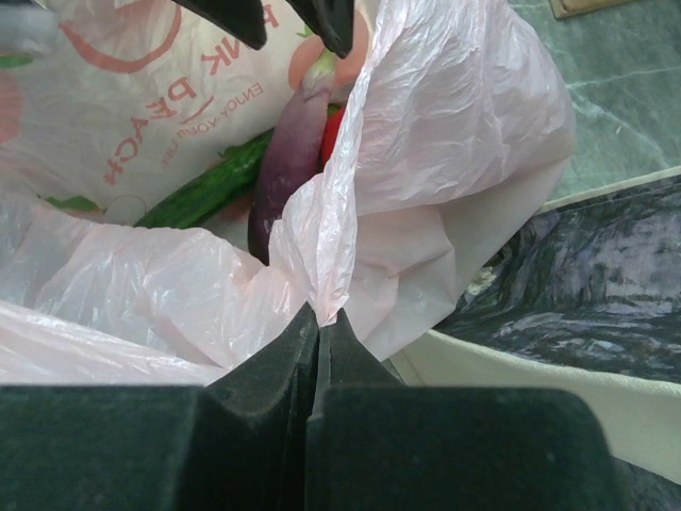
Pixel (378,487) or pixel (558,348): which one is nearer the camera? pixel (378,487)
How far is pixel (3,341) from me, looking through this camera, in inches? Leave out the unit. 7.8
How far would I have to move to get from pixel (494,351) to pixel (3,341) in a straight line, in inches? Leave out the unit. 8.8
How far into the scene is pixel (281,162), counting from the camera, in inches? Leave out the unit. 12.8
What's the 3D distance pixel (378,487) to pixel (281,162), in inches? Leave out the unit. 12.2
